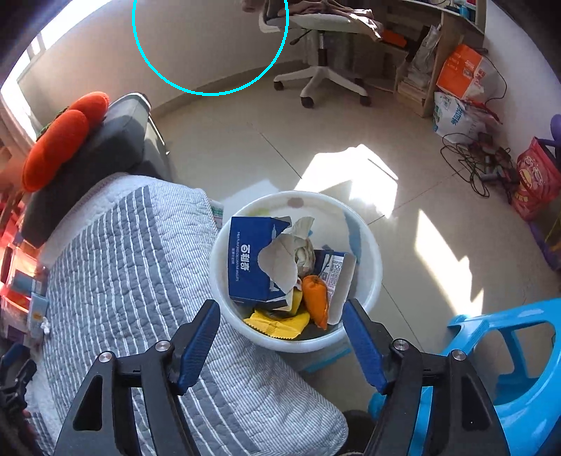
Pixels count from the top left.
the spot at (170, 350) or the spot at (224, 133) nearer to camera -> It's the spot at (170, 350).
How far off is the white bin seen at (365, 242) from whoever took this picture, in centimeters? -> The depth is 24.1 centimetres.
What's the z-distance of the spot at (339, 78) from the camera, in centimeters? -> 88.8 centimetres.
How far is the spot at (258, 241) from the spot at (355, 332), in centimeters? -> It comes to 15.0 centimetres.
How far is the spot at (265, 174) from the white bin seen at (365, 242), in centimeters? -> Around 56.0 centimetres.
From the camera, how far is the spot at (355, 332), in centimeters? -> The depth is 8.9 centimetres.
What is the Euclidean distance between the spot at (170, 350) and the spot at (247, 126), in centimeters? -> That's roughly 101.8 centimetres.
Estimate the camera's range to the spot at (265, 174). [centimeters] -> 72.2 centimetres or so.
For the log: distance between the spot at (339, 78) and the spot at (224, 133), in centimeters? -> Roughly 69.4 centimetres in a straight line.
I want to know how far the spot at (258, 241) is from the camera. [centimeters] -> Maybe 22.1 centimetres.
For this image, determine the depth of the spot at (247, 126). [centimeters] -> 88.8 centimetres.
